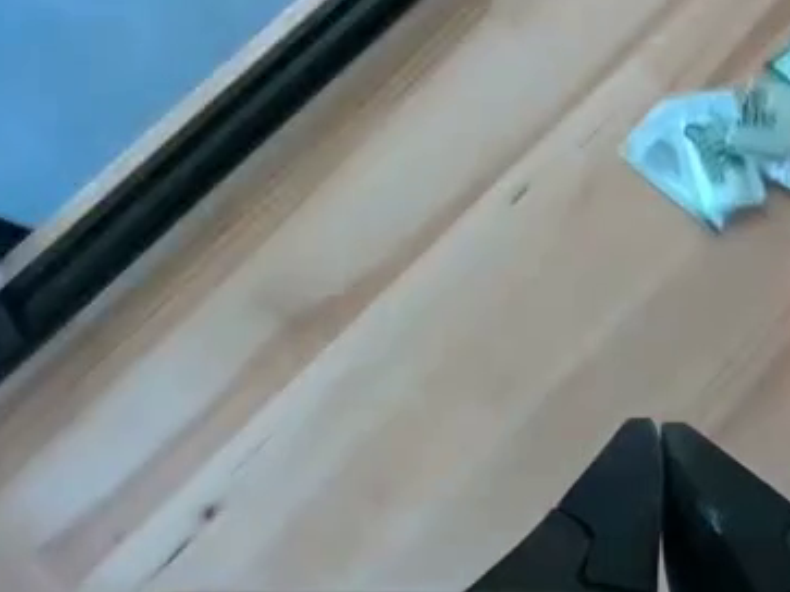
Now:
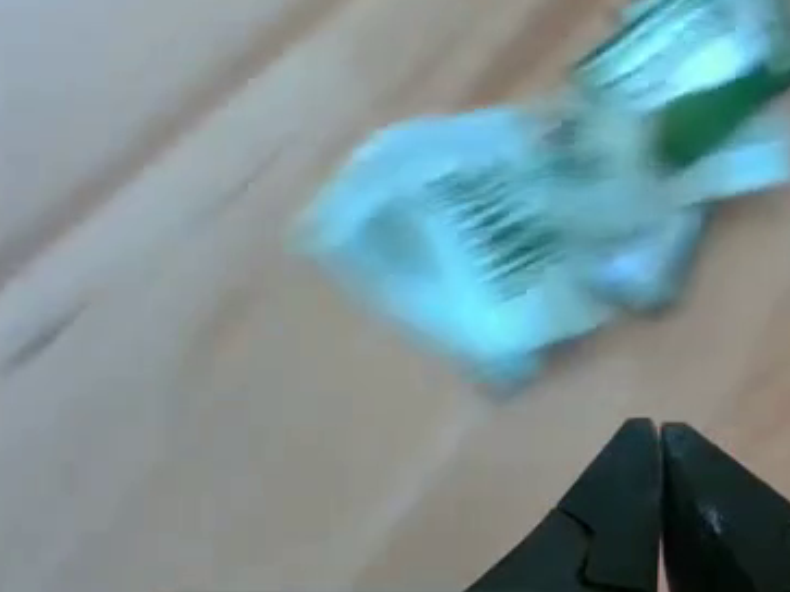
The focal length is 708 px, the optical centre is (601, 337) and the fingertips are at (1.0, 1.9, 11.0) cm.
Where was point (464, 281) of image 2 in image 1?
[698, 175]
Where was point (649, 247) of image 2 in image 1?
out of view
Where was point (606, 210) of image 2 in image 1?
[775, 140]
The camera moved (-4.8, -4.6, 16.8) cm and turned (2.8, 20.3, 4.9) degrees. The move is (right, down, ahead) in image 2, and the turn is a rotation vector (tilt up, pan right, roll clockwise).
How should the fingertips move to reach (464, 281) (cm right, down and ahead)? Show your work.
Match in image 1: (698, 175)
Lens distortion: small
Corrected for the turn = (698, 175) rotated by (-2.8, -20.3, -4.9) degrees = (432, 212)
Disparity in y = 212 - 281 = -69 px
Pixels from centre = 212 - 337 = -125 px
Depth = (focal length · move down - pixels from centre · move ahead) / disparity = (708 · (-4.6) - (-125) · 16.8) / (-69) = (-3256.8 - (-2100)) / (-69) = -1156.8 / (-69) = 16.8 cm
Right of the camera = (x - centre x) · depth / focal length = (464 - 601) · 16.8 / 708 = -3.3 cm
Down from the camera = (y - centre y) · depth / focal length = (281 - 337) · 16.8 / 708 = -1.3 cm
Offset = (right, down, depth) - fingertips = (-3.3, -1.3, 16.8) - (1.0, 1.9, 11.0) = (-4.3, -3.2, 5.8) cm
Between the fingers? no
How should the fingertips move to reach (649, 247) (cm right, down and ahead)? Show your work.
Match in image 1: out of view, so can't triangulate
Depth ≈ 18.2 cm
Right of the camera = (x - centre x) · depth / focal length = (649 - 601) · 18.2 / 708 = 1.2 cm
Down from the camera = (y - centre y) · depth / focal length = (247 - 337) · 18.2 / 708 = -2.3 cm
Offset = (right, down, depth) - fingertips = (1.2, -2.3, 18.2) - (1.0, 1.9, 11.0) = (0.2, -4.2, 7.2) cm
Between the fingers? no
